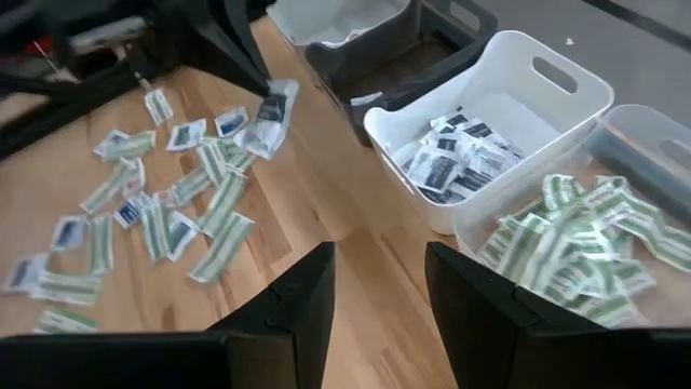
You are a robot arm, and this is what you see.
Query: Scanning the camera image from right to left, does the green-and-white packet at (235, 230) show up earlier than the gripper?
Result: no
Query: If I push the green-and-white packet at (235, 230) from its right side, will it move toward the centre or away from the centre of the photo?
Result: away from the centre
